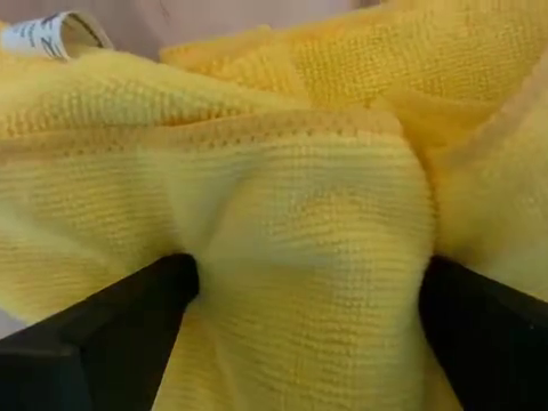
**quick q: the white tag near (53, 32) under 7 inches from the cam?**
yes

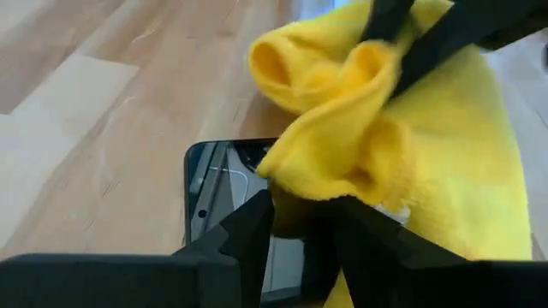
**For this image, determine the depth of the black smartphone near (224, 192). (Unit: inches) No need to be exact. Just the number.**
5

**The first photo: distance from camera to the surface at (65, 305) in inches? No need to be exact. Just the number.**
4

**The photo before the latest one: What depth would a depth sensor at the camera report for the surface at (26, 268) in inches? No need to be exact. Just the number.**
4

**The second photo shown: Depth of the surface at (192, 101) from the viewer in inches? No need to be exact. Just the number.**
6

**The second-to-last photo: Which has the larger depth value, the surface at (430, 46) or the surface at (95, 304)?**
surface at (430, 46)

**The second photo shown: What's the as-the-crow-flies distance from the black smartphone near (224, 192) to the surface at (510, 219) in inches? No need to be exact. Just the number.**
5

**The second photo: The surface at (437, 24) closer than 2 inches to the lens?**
no

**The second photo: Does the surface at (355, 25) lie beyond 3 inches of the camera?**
yes

